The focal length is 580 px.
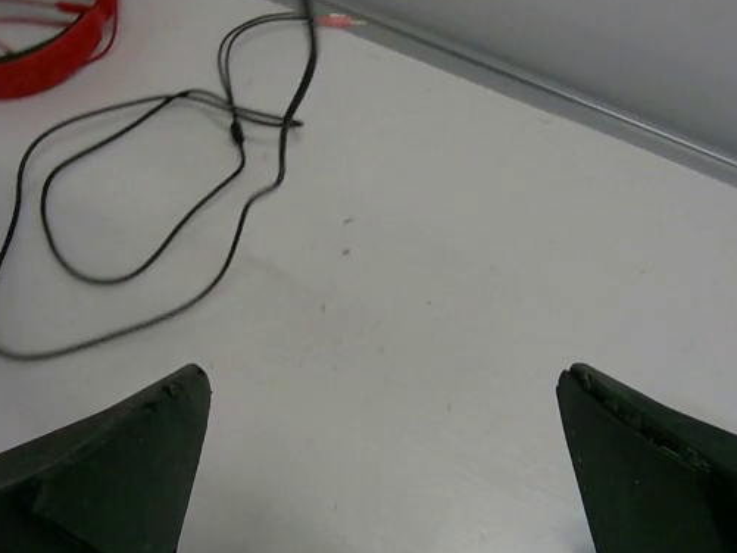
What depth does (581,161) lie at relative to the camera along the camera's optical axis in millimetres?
470

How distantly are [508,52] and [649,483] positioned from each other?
52.7 cm

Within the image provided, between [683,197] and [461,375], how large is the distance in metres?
0.25

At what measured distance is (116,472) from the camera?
0.323ft

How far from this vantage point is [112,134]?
463 mm

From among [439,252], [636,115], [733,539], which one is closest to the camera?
[733,539]

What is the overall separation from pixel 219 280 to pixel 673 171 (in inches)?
14.65

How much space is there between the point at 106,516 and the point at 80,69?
1.621 ft

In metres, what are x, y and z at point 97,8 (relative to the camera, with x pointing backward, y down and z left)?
(-0.479, -0.218, 0.220)

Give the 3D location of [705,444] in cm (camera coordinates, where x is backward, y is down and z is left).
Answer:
(-8.7, 2.6, -5.2)

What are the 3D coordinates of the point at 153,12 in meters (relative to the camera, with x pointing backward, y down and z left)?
(-0.532, -0.239, 0.194)

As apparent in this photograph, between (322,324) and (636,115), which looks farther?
(636,115)

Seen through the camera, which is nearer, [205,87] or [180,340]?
[180,340]

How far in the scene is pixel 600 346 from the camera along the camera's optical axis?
38.9cm

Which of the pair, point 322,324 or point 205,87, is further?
point 205,87

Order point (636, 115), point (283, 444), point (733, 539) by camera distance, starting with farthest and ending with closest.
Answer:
point (636, 115) > point (283, 444) > point (733, 539)

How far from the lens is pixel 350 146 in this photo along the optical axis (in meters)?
0.47

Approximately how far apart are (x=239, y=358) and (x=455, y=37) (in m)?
0.39

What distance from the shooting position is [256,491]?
13.28 inches

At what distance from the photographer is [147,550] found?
11.0 centimetres

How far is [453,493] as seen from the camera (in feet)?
1.12

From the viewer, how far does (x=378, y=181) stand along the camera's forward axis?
450mm

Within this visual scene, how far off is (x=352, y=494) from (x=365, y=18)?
1.455ft
